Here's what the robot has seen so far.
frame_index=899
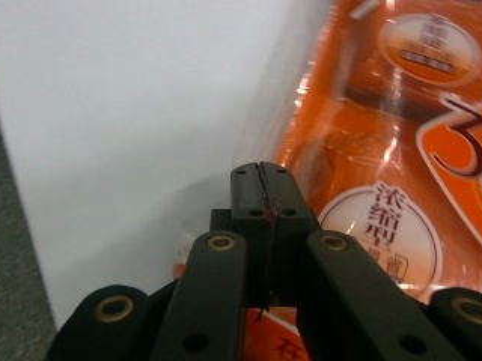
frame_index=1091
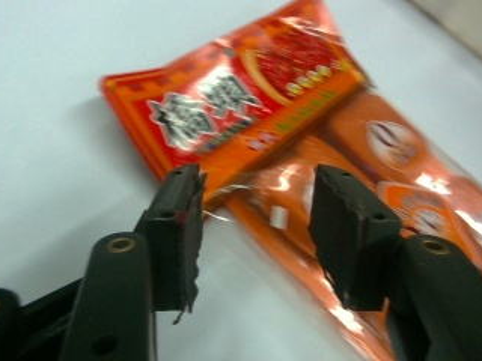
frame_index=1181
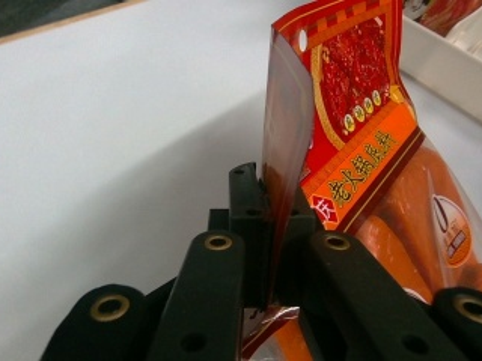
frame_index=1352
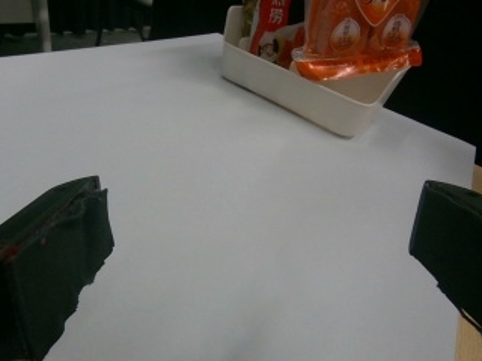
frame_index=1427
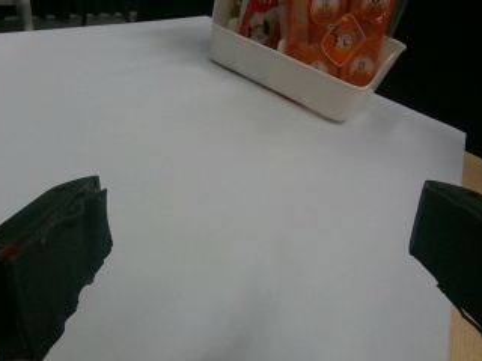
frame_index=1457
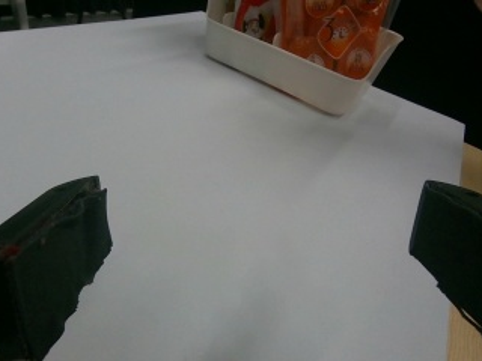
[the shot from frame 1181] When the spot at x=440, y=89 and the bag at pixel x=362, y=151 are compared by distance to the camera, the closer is the bag at pixel x=362, y=151.
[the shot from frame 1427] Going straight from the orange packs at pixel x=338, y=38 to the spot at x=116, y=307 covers 361 mm.
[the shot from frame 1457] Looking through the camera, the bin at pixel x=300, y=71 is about 388 mm away.
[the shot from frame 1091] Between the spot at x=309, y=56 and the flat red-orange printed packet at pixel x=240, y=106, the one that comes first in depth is the flat red-orange printed packet at pixel x=240, y=106.
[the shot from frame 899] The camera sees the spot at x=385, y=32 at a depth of 127 mm.
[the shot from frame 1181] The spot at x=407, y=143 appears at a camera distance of 174 mm.
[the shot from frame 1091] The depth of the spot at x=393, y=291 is 75 mm.
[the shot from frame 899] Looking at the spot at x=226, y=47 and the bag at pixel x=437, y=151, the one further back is the spot at x=226, y=47.
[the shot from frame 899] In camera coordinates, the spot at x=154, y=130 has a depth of 125 mm.
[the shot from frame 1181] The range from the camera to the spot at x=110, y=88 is 255 mm.
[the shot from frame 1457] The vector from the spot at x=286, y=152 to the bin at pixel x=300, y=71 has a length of 130 mm.
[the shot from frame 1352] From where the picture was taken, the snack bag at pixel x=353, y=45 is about 373 mm away.
